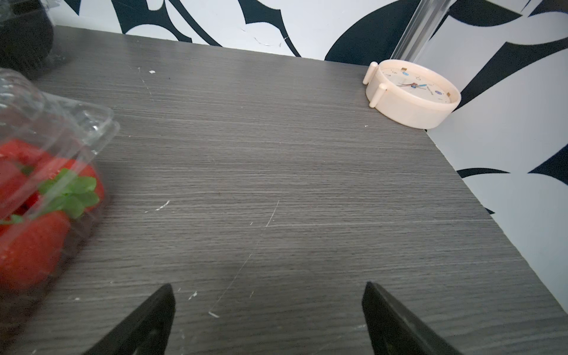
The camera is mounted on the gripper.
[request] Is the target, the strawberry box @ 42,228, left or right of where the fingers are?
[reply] The strawberry box @ 42,228? left.
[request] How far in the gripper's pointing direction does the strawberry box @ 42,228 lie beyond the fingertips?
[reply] Still 0.8 in.
